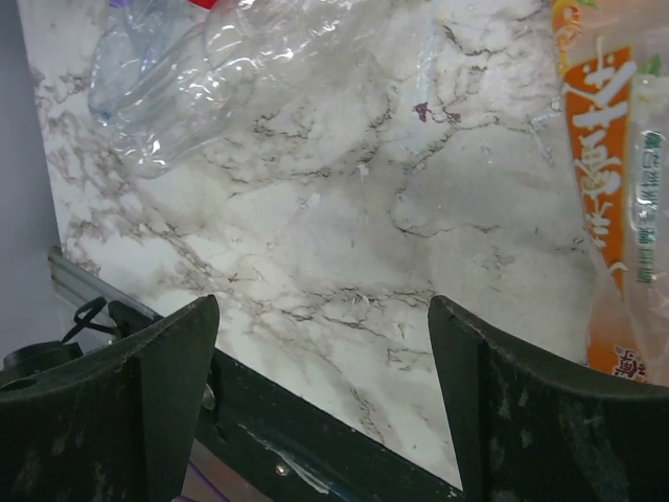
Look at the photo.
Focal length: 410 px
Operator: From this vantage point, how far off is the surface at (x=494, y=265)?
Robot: 196 mm.
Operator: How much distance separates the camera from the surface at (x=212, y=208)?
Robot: 322 mm.
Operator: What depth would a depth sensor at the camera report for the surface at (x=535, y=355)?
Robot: 89 mm.
